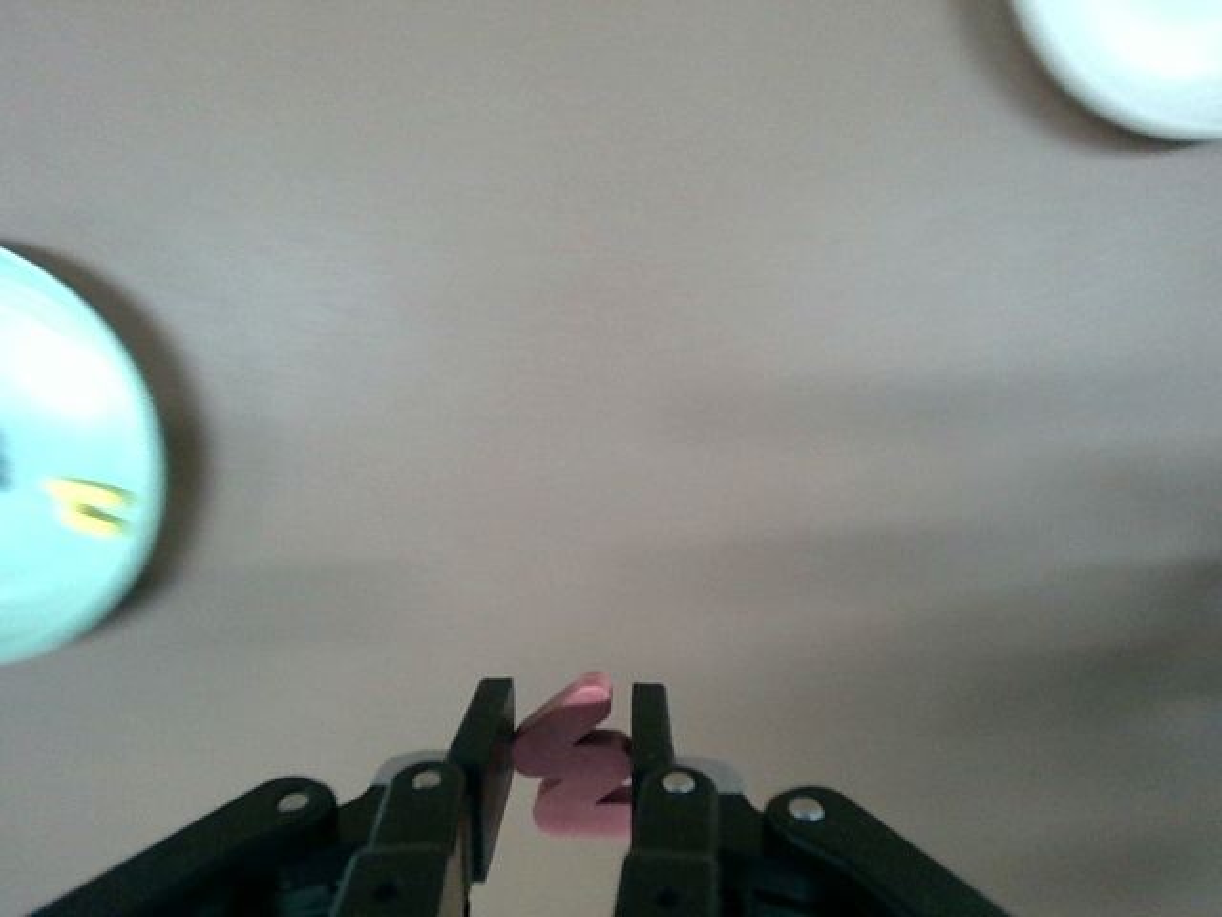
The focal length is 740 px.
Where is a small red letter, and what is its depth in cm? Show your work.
Pixel: (569, 755)
Opposite edges: (571, 682), (571, 835)
Size in the image = 835 − 682 = 153 px
Real size ≈ 3.3 cm
Depth = focal length × real size / size in the image = 740 × 3.3 / 153 = 16.0 cm
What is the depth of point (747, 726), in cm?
39.1
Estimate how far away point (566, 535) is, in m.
0.371
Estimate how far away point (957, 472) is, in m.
0.374
